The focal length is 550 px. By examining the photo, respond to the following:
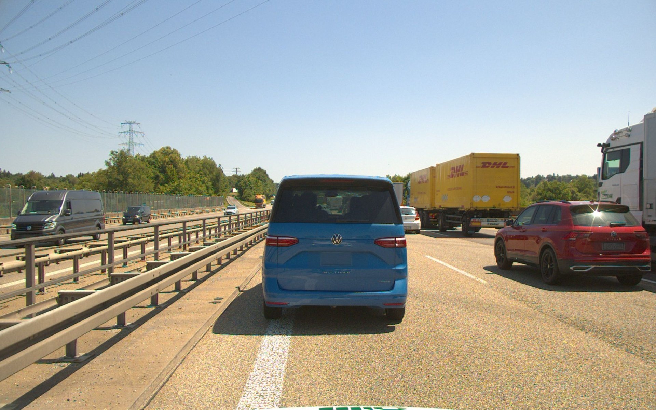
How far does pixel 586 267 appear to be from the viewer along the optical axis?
1026 cm

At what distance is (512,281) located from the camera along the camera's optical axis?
1145 centimetres

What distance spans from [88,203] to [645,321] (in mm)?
27269

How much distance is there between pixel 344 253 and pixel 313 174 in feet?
3.75

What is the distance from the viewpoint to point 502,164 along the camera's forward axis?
91.0ft

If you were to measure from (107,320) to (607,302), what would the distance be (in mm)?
7622

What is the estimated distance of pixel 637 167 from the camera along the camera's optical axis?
13.7 metres

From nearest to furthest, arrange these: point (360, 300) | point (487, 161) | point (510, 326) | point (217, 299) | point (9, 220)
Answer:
point (360, 300)
point (510, 326)
point (217, 299)
point (487, 161)
point (9, 220)

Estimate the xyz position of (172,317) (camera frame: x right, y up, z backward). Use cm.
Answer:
(-204, -140, -700)

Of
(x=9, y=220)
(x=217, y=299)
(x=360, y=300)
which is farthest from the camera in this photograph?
(x=9, y=220)

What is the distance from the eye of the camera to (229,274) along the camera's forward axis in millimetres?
11364

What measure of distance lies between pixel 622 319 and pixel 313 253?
4.42 metres

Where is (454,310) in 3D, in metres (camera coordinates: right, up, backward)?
(1.78, -1.52, -8.06)

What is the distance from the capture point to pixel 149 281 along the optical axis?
604 cm

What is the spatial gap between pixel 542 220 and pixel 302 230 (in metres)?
7.13

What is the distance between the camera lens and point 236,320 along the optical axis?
7.34 meters

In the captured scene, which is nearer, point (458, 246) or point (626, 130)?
point (626, 130)

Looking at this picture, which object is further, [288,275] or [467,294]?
[467,294]

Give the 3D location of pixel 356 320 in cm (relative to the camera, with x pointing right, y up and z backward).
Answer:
(30, -146, -709)

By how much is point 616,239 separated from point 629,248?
333mm

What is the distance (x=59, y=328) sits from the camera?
13.3ft

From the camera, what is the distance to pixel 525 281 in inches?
448
